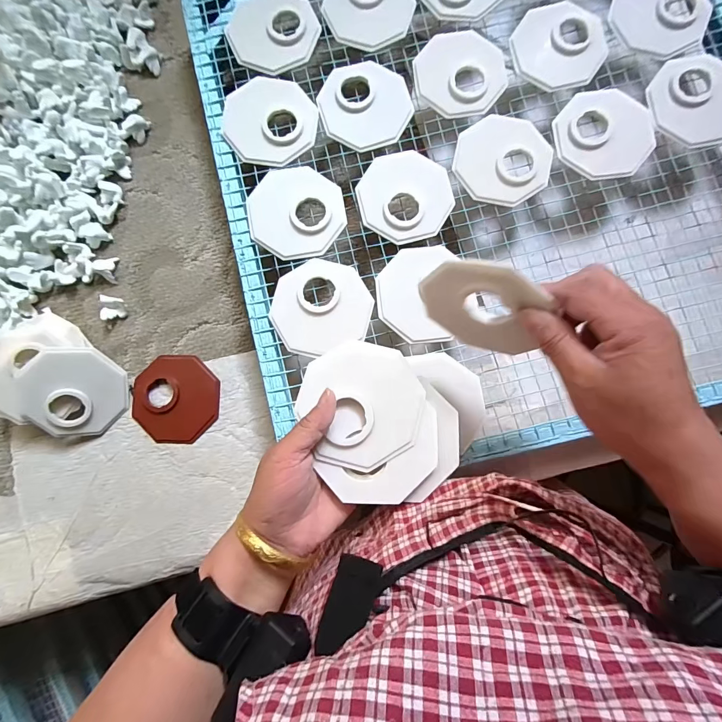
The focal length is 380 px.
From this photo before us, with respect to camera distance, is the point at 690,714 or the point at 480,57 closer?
the point at 690,714

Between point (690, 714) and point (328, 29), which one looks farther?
point (328, 29)

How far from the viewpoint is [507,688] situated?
0.489 feet

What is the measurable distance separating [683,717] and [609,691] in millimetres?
21

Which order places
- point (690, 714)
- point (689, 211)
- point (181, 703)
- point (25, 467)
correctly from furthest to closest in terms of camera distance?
1. point (25, 467)
2. point (689, 211)
3. point (181, 703)
4. point (690, 714)

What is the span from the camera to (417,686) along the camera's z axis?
15.1 centimetres

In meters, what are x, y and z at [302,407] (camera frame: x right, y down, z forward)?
(-0.048, 0.038, 0.309)

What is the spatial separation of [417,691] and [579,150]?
0.49 m

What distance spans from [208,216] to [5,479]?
393 mm

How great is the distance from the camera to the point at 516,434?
371 millimetres

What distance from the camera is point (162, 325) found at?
1.492ft

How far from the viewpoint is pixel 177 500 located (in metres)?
0.44

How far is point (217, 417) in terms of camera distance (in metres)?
0.44

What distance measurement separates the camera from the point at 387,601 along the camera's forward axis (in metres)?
0.24

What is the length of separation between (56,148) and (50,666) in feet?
3.09

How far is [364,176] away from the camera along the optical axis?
407mm

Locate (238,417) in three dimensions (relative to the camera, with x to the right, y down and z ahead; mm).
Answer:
(-143, 66, 439)

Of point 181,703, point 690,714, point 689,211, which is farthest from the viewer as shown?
point 689,211

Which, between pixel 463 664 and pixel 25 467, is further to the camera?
pixel 25 467

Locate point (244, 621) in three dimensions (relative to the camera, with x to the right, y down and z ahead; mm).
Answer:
(-81, 180, 259)

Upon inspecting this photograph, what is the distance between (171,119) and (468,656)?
0.61 meters

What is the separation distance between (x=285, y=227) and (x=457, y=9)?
32.3cm

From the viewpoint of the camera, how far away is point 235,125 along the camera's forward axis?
0.41m
